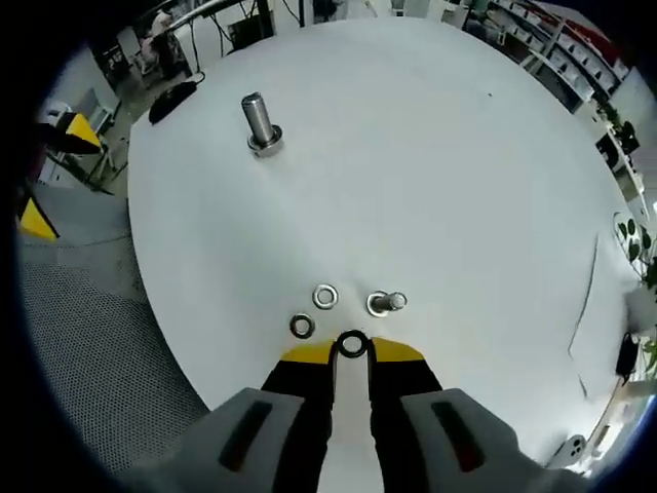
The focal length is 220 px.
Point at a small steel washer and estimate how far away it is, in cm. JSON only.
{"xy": [324, 288], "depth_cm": 16.4}
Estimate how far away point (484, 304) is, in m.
0.161
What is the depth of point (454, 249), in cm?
17.5
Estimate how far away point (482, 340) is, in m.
0.152
